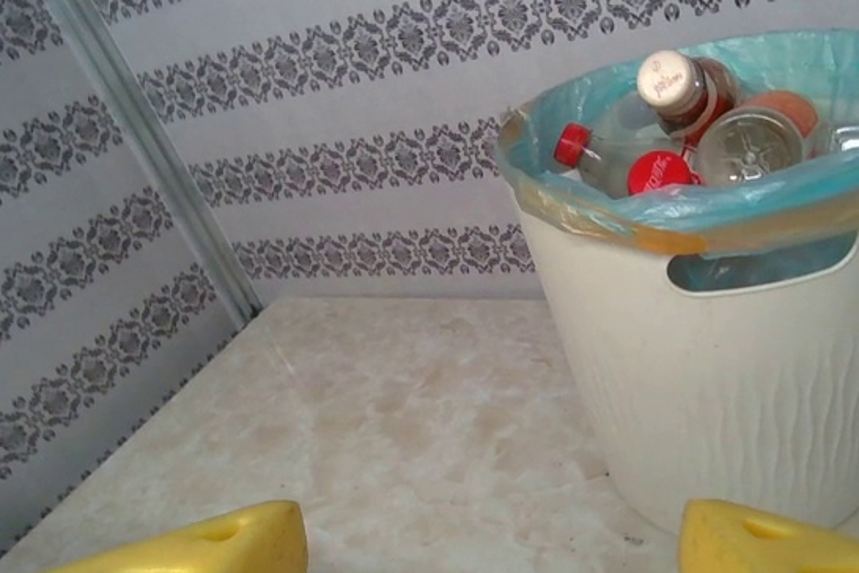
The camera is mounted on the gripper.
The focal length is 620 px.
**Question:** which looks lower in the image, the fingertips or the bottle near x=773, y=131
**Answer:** The fingertips are lower in the image.

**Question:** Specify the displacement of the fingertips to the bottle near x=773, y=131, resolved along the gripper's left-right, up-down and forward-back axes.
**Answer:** The fingertips need to go 6.2 inches right, 0.3 inches up and 10.9 inches forward.

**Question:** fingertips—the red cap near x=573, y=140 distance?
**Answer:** Around 15.2 inches to the red cap near x=573, y=140.

